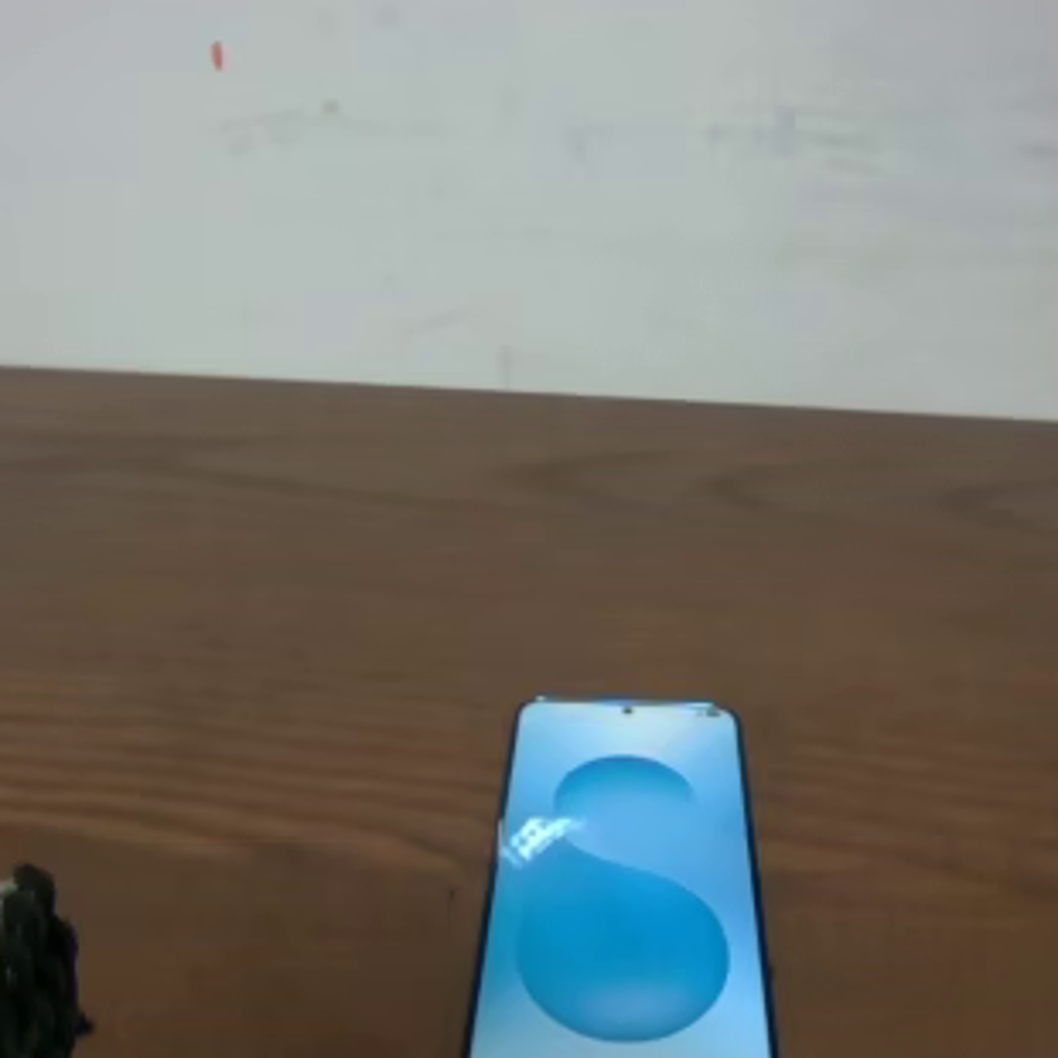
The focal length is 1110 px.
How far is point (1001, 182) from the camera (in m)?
0.549
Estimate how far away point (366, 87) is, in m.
0.536
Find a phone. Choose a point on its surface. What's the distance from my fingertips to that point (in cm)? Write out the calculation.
Where the fingertips would meet: pixel (574, 971), depth ≈ 9.5 cm
Phone: pixel (619, 1049), depth ≈ 26.3 cm
Forward = object depth − fingertip depth = 26.3 − 9.5 = 16.8 cm
Right of the fingertips ≈ 0.9 cm
Down from the fingertips ≈ 7.8 cm
Total distance = √(forward² + right² + down²) = √(16.8² + 0.9² + 7.8²) = 18.5 cm
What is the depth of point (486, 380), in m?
0.613
